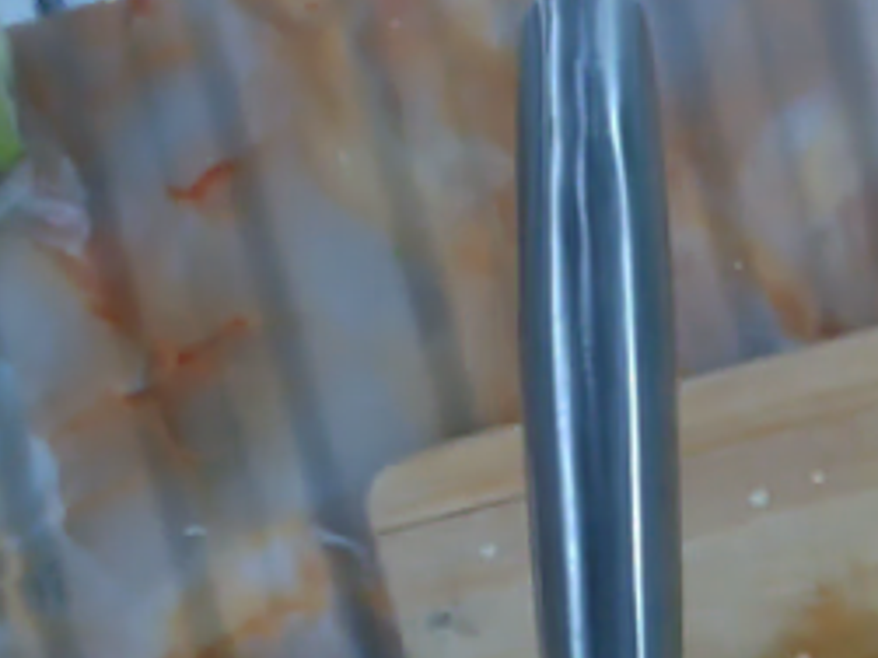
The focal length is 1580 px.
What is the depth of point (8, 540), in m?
0.428
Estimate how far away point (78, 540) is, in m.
0.426
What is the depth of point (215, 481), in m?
0.422
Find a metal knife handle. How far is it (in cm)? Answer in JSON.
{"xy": [592, 162], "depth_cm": 15.3}
